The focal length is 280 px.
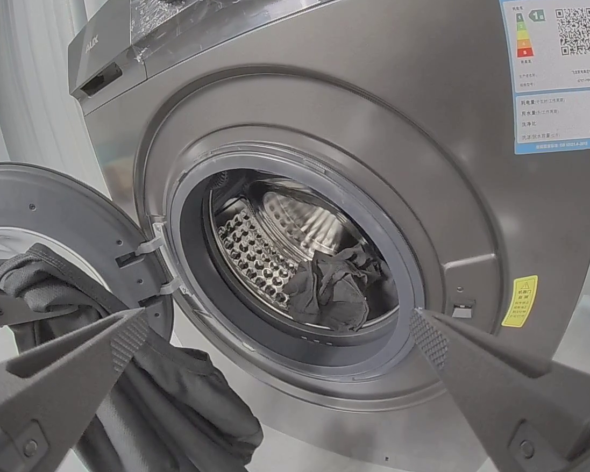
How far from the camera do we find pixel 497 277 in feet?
0.641

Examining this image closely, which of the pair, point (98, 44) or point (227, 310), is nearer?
point (98, 44)

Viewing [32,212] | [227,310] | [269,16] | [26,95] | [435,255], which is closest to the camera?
[269,16]

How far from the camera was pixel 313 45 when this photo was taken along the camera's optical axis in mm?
157

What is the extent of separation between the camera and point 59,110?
1.122 m

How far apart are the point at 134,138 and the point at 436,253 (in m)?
0.347

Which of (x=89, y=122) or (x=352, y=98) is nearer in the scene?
(x=352, y=98)

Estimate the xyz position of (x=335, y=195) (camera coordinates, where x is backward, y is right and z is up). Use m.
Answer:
(-0.220, 0.032, 0.031)

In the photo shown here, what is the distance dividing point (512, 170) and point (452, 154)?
41mm

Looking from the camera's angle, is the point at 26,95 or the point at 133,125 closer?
the point at 133,125

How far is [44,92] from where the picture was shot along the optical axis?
1133 millimetres

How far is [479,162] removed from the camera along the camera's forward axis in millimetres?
158

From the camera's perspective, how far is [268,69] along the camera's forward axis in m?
0.181

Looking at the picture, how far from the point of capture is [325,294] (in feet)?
1.469

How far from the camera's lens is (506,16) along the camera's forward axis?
4.02 inches

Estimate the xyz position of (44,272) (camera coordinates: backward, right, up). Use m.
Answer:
(-0.154, -0.172, -0.036)

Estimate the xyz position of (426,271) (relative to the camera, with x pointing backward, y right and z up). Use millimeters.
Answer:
(-227, 109, -33)

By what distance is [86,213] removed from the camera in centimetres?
30.9

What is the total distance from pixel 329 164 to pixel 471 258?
0.133 meters

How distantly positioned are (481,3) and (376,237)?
17.8 centimetres

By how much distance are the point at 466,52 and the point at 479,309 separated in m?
0.200

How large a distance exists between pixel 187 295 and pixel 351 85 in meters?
0.400

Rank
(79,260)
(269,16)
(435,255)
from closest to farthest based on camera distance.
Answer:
(269,16)
(435,255)
(79,260)
